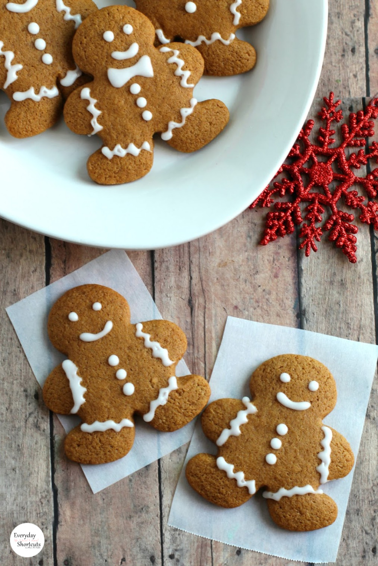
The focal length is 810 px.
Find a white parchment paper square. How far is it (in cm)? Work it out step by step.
Position in the image: (49, 357)
Edge pixels: (69, 275), (135, 471)
Span in the image = √((135 - 69)² + (471 - 275)²) = 207 px
Actual span ≈ 12.0 cm
Depth = focal length × actual span / span in the image = 810 × 12.0 / 207 = 47.0 cm
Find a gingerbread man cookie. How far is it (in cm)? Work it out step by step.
Position in the image: (116, 375)
Edge pixels: (73, 288), (157, 429)
Span in the image = √((157 - 73)² + (429 - 288)²) = 164 px
Actual span ≈ 9.3 cm
Depth = focal length × actual span / span in the image = 810 × 9.3 / 164 = 45.9 cm
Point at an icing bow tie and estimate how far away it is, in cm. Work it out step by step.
Position in the image: (131, 72)
Edge pixels: (109, 80), (151, 64)
Span in the image = √((151 - 109)² + (80 - 64)²) = 45 px
Actual span ≈ 2.5 cm
Depth = focal length × actual span / span in the image = 810 × 2.5 / 45 = 45.0 cm
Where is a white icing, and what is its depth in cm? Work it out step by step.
Position in the image: (324, 455)
Edge pixels: (322, 483), (327, 426)
Span in the image = √((327 - 322)² + (483 - 426)²) = 57 px
Actual span ≈ 3.2 cm
Depth = focal length × actual span / span in the image = 810 × 3.2 / 57 = 45.5 cm
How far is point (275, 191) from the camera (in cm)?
48.2
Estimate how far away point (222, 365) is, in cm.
47.5
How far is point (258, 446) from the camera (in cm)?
45.7
